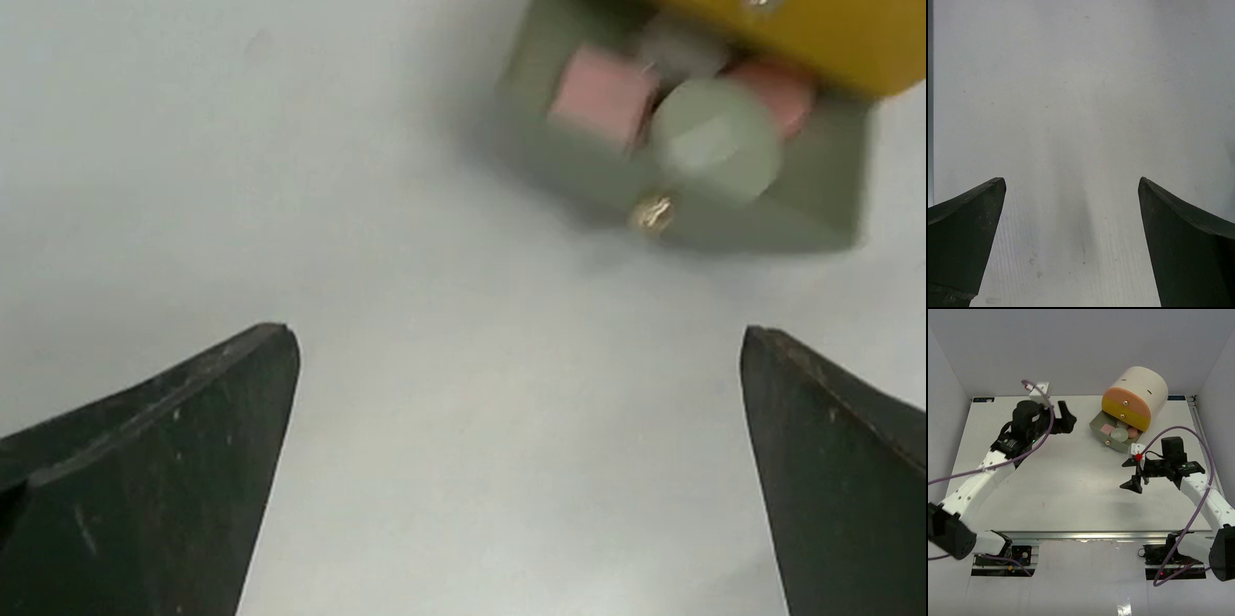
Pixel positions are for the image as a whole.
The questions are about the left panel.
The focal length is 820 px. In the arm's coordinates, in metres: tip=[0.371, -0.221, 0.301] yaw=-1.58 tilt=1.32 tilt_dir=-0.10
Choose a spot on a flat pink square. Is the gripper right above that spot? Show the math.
Flat pink square: pixel (602, 87)
Where the gripper would land: (330, 509)
Gap right in the picture ≈ 0.119 m
Gap up in the picture ≈ 0.228 m
Picture right, in the arm's axes = (cos(yaw), sin(yaw)) = (cos(-1.58), sin(-1.58)) = (-0.009, -1.000)
Picture up, in the arm's axes = (-sin(yaw), cos(yaw)) = (1.000, -0.009)
Move = gap right · picture right + gap up · picture up = 0.119 · (-0.009, -1.000) + 0.228 · (1.000, -0.009) = (0.227, -0.121) m
Target = tip + move = (0.371, -0.221) + (0.227, -0.121) = (0.598, -0.342) m
Length of the move = √(0.227² + (-0.121)²) = 0.257 m
Lined up (within 0.02 m)? 0.257 ≥ 0.02, so no
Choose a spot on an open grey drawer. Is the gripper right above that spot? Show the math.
Open grey drawer: pixel (777, 209)
Where the gripper would land: (330, 509)
Gap right in the picture ≈ 0.198 m
Gap up in the picture ≈ 0.147 m
Picture right, in the arm's axes = (cos(yaw), sin(yaw)) = (cos(-1.58), sin(-1.58)) = (-0.009, -1.000)
Picture up, in the arm's axes = (-sin(yaw), cos(yaw)) = (1.000, -0.009)
Move = gap right · picture right + gap up · picture up = 0.198 · (-0.009, -1.000) + 0.147 · (1.000, -0.009) = (0.145, -0.199) m
Target = tip + move = (0.371, -0.221) + (0.145, -0.199) = (0.516, -0.420) m
Length of the move = √(0.145² + (-0.199)²) = 0.246 m
Lined up (within 0.02 m)? 0.246 ≥ 0.02, so no
